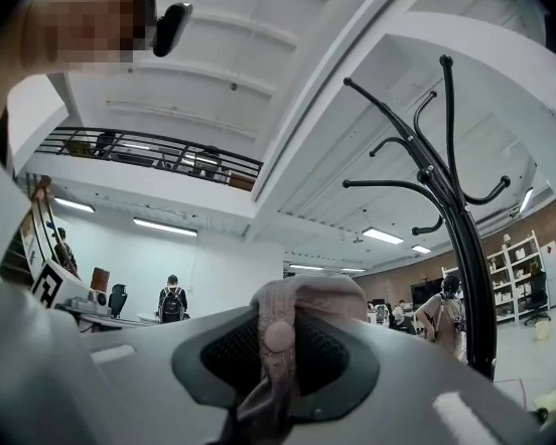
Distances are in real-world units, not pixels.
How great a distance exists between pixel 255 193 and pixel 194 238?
1.75 metres

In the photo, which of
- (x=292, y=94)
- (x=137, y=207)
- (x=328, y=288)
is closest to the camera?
(x=328, y=288)

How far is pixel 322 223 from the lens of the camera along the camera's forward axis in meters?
2.73

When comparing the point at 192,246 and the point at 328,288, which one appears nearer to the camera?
the point at 328,288

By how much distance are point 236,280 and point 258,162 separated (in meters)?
2.37

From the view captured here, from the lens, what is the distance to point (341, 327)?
2.67 inches

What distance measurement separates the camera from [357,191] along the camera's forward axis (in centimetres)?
192.7

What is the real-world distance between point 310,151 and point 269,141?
2944 mm

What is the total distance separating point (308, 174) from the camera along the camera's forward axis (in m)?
1.77

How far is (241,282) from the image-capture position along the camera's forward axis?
2.93 metres

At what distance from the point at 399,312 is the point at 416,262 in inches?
58.71

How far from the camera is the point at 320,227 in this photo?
2.73 m

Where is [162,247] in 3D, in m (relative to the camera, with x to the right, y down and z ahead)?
(-2.318, 0.467, 2.601)

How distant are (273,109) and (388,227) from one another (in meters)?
3.81

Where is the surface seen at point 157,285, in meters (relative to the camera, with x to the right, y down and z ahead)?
(-2.293, 1.162, 2.298)

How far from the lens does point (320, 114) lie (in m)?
0.93

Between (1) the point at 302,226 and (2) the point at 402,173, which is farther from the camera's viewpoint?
(1) the point at 302,226

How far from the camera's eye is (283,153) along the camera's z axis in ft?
5.01

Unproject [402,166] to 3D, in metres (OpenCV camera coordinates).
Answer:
(1.440, -0.672, 1.434)

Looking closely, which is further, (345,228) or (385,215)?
(345,228)

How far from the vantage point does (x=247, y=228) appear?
2999 mm

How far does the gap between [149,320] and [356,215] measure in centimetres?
380.7

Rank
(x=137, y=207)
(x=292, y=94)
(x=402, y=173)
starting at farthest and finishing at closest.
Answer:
(x=292, y=94), (x=137, y=207), (x=402, y=173)
